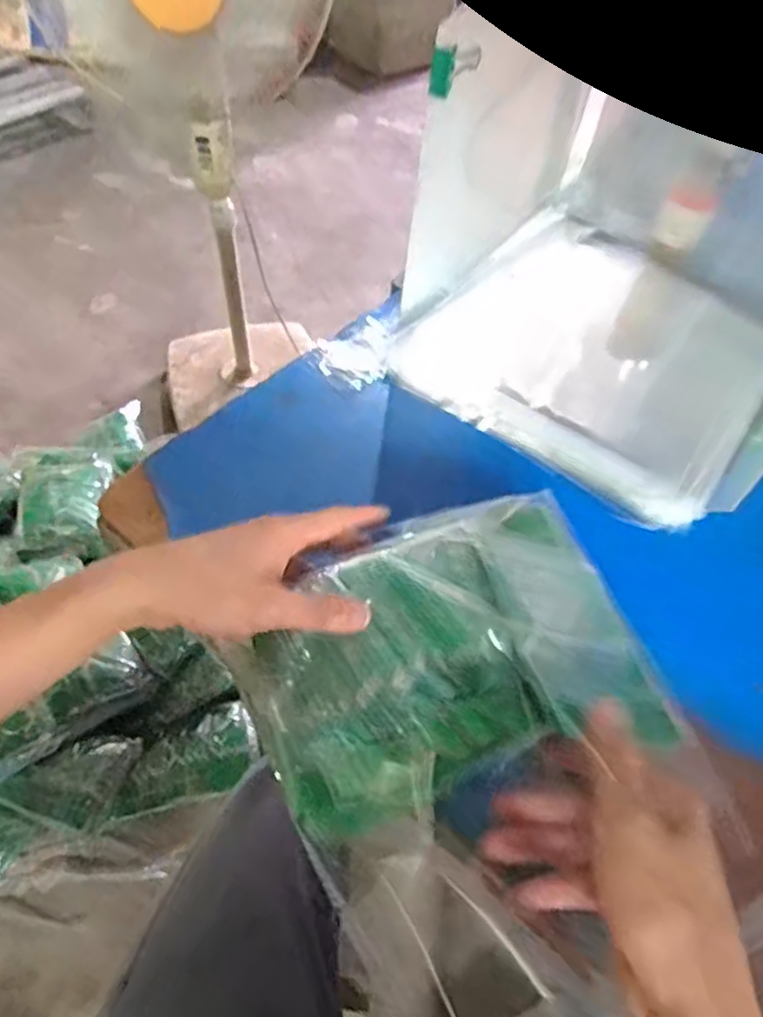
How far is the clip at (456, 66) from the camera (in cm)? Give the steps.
Edge pixels: (443, 45), (443, 99)
Physical size ≈ 4.1 cm
Apparent size = 99 − 45 = 54 px
Focal length ≈ 660 px
Distance = focal length × physical size ÷ apparent size = 660 × 4.1 ÷ 54 = 50.1 cm
